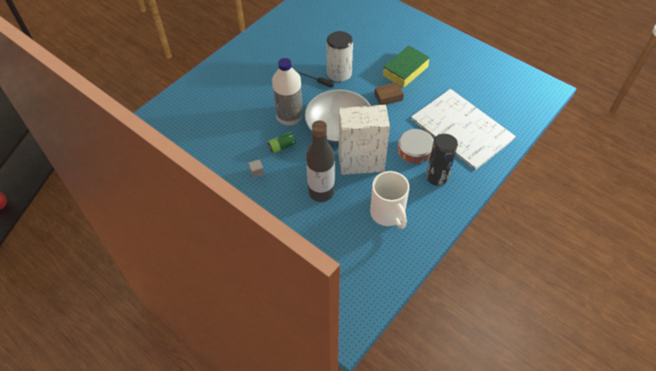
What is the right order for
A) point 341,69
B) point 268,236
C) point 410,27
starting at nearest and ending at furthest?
point 268,236, point 341,69, point 410,27

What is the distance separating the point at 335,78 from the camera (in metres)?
1.551

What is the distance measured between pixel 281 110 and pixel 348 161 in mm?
223

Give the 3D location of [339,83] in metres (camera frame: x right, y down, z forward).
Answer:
(0.032, -0.268, 1.561)

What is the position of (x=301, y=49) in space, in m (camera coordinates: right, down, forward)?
(-0.074, -0.376, 1.636)

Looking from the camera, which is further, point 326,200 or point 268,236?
point 326,200

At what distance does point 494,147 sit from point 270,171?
0.541m

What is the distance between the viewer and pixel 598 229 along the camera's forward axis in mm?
2237

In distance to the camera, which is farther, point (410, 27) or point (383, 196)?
point (410, 27)

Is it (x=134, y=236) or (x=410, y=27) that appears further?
(x=410, y=27)

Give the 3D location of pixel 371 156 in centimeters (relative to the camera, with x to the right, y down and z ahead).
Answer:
(9.9, -6.6, 134.2)

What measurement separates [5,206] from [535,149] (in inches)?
84.15

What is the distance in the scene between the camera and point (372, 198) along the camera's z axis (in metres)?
1.272

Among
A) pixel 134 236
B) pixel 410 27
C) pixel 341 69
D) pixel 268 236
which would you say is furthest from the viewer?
pixel 410 27

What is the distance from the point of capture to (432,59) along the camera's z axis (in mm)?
1611

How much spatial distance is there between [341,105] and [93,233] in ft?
4.094

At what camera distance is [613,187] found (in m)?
2.348

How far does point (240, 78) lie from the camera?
62.01 inches

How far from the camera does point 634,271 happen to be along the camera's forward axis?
213.7 cm

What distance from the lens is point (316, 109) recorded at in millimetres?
1483

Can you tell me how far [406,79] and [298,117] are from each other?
30.1 cm

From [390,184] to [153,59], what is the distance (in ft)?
6.104

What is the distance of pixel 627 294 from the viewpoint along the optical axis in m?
2.086
